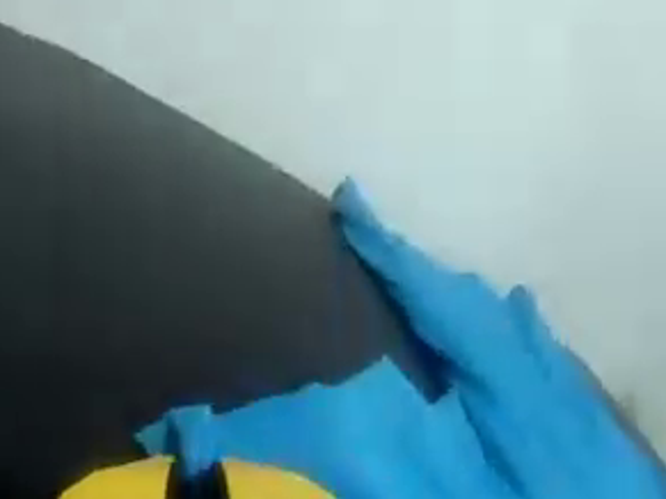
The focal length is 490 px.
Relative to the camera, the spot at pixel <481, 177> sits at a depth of 68.6 cm.
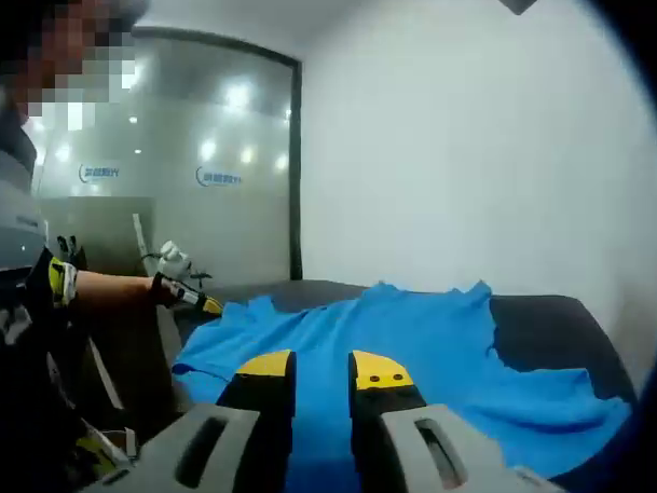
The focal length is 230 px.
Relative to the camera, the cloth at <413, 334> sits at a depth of 32.3 cm.
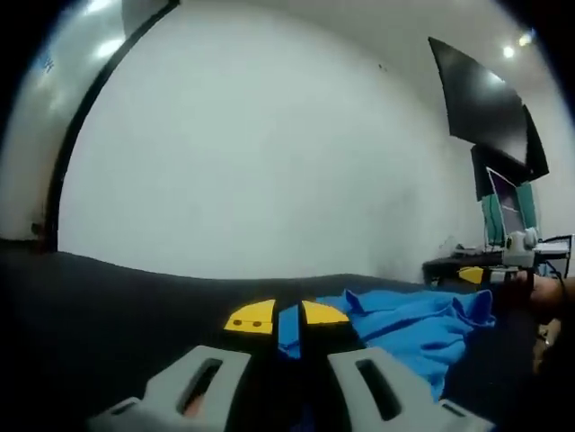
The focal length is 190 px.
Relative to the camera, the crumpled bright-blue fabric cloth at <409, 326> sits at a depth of 12.9 cm.
